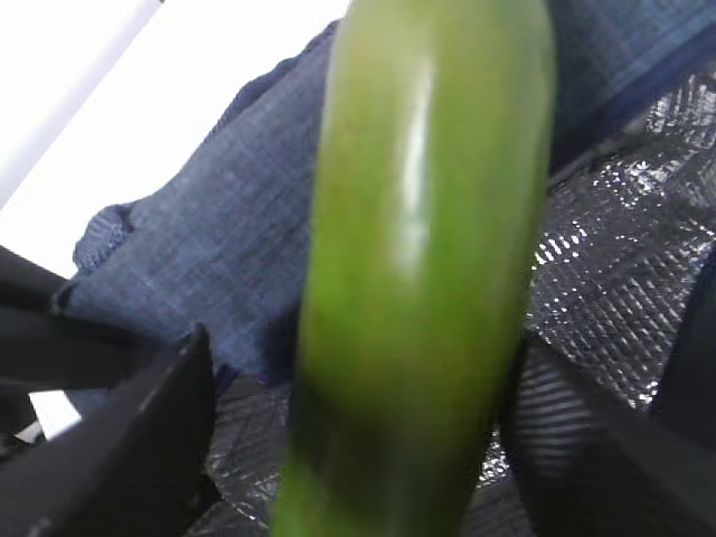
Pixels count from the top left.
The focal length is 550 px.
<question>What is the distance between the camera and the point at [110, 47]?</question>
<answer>0.555 metres, roughly.</answer>
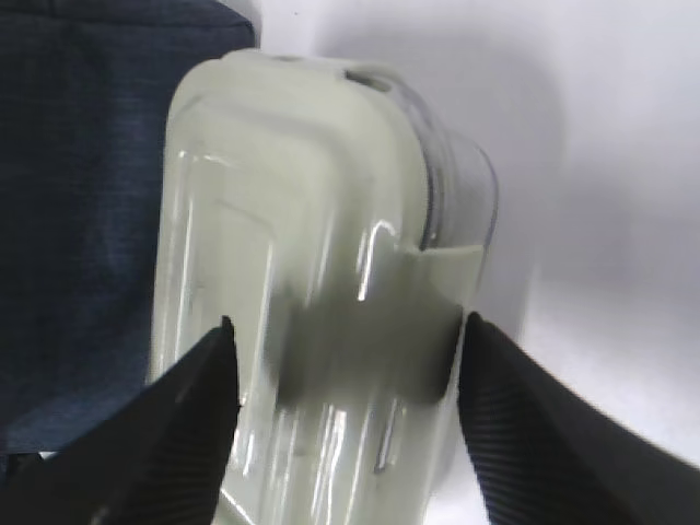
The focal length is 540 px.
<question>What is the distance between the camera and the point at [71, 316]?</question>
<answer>0.216 metres, roughly.</answer>
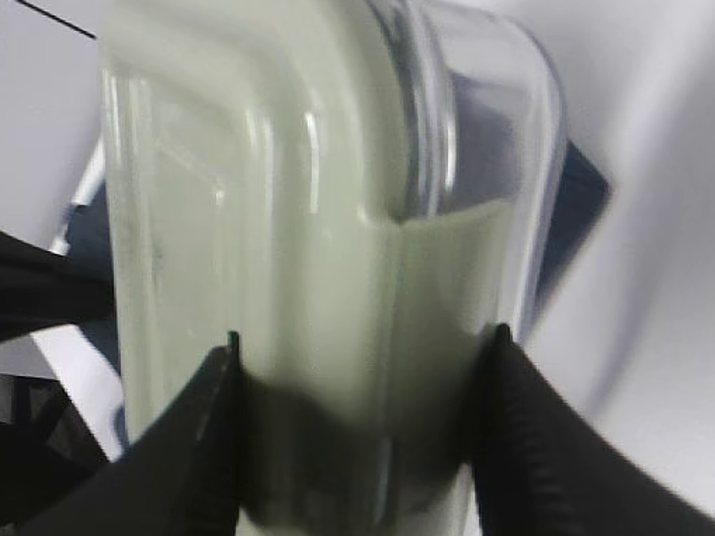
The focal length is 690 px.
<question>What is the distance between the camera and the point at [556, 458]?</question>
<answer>0.081 metres, roughly.</answer>
